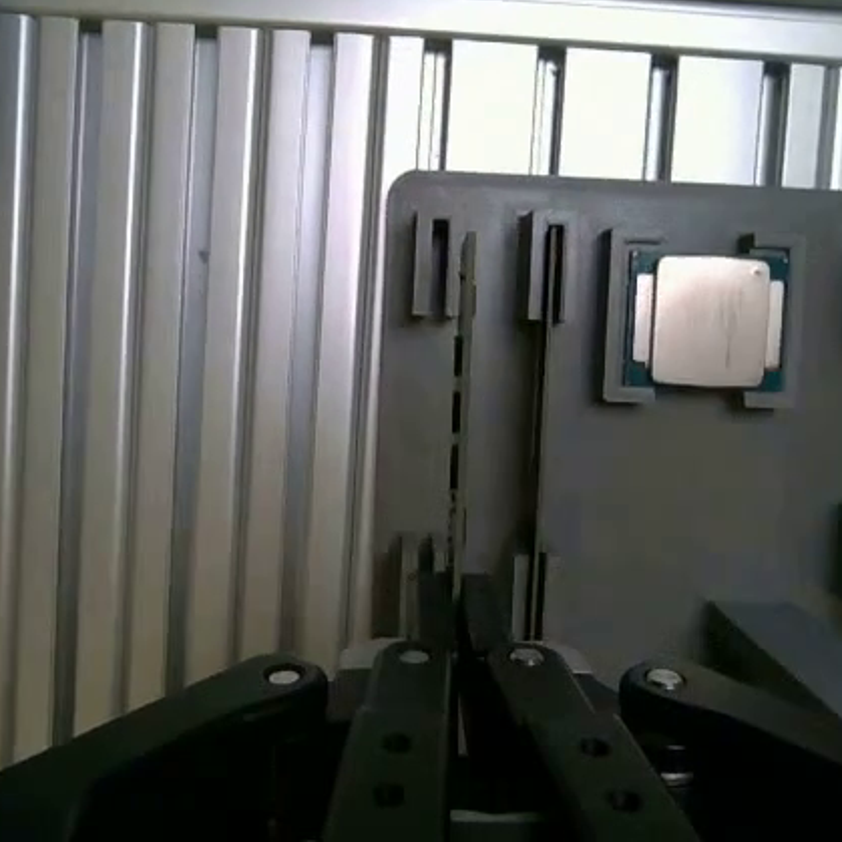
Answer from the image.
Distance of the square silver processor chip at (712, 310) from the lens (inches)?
10.1 inches.
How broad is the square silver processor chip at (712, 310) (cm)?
3.8 centimeters.
